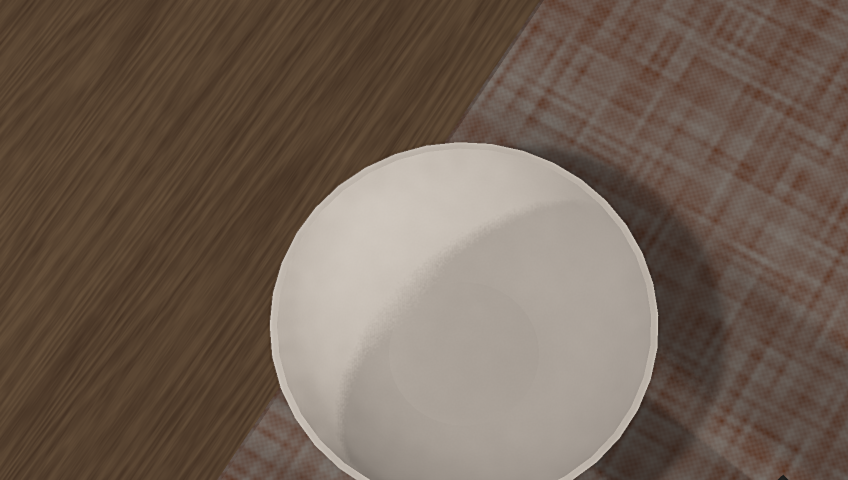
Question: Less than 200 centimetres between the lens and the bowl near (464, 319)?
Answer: yes

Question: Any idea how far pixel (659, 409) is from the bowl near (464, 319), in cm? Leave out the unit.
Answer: 9.4

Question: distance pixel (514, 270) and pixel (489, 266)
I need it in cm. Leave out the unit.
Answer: 1.1

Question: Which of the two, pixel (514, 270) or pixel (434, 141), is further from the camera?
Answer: pixel (434, 141)

